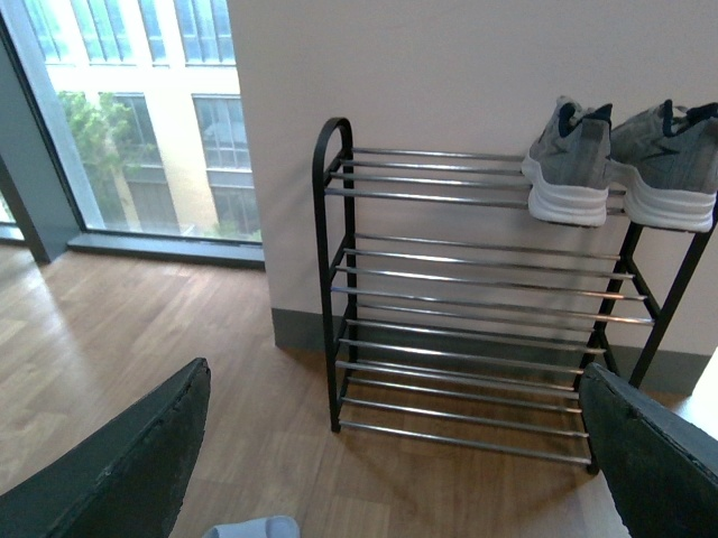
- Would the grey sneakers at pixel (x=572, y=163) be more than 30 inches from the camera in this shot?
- No.
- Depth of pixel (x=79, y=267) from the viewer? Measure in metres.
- Maybe 1.425 metres.
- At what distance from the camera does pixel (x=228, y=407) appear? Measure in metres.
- I'd say 0.936 metres.
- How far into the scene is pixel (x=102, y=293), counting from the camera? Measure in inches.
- It's roughly 51.6 inches from the lens.
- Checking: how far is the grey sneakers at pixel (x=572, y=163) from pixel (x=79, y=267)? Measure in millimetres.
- Roughly 1481 millimetres.
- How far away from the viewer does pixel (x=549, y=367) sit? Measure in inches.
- The camera is 35.0 inches from pixel (x=549, y=367).
